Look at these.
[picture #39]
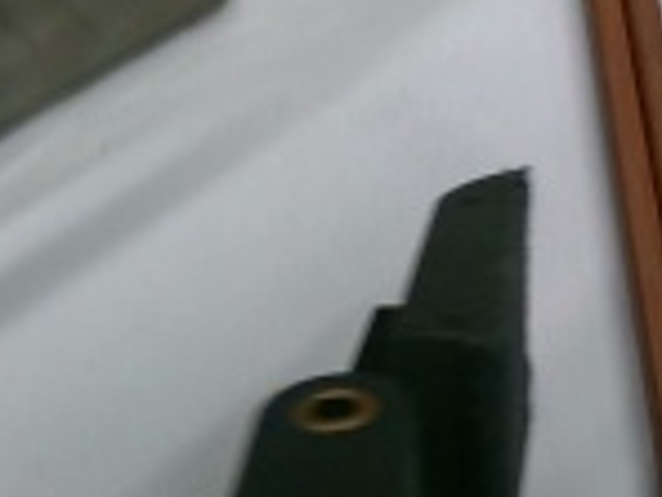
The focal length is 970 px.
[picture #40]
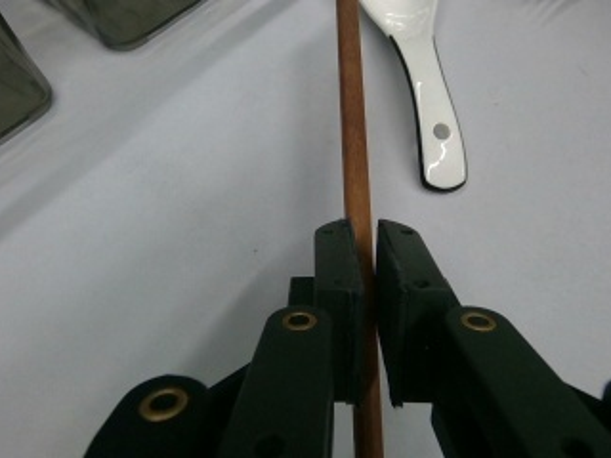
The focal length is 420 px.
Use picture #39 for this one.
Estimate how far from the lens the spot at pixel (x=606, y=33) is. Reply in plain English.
The picture puts the spot at pixel (x=606, y=33) at a depth of 18.9 cm.
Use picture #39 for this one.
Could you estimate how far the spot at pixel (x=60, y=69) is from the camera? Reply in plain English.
Seen from the camera, the spot at pixel (x=60, y=69) lies at a depth of 18.7 cm.
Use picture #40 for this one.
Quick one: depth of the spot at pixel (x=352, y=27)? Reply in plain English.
The spot at pixel (x=352, y=27) lies at roughly 14.0 cm from the camera.
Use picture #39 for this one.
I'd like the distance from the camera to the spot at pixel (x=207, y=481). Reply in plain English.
Seen from the camera, the spot at pixel (x=207, y=481) lies at a depth of 15.3 cm.
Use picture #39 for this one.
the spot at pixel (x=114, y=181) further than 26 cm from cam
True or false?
False
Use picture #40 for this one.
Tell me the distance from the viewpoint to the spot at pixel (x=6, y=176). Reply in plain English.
Seen from the camera, the spot at pixel (x=6, y=176) lies at a depth of 14.7 cm.
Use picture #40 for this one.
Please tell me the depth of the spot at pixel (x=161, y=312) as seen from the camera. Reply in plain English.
The picture puts the spot at pixel (x=161, y=312) at a depth of 12.8 cm.
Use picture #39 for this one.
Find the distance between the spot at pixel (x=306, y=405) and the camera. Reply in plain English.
The spot at pixel (x=306, y=405) has a depth from the camera of 7.2 cm.
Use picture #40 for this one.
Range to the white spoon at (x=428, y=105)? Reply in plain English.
Measured from the camera, the white spoon at (x=428, y=105) is 14.9 cm away.
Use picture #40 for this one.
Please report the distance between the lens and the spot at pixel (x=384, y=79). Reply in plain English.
The picture puts the spot at pixel (x=384, y=79) at a depth of 17.1 cm.
